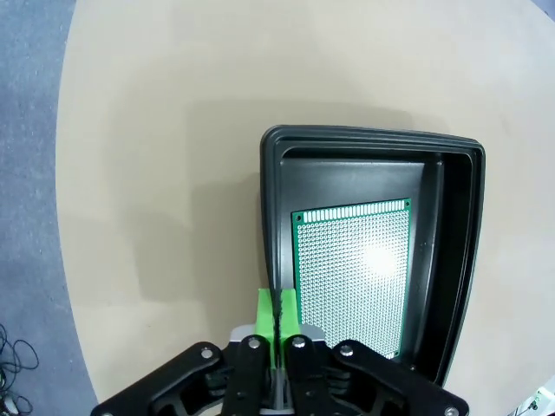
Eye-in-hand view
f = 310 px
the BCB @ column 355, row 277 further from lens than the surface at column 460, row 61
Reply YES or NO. NO
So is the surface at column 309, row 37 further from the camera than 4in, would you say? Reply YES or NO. YES
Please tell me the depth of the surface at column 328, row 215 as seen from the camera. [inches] 6
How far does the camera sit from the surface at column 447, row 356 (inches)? 7
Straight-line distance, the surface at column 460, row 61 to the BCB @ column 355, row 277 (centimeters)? 19
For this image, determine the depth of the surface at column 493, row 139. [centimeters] 21
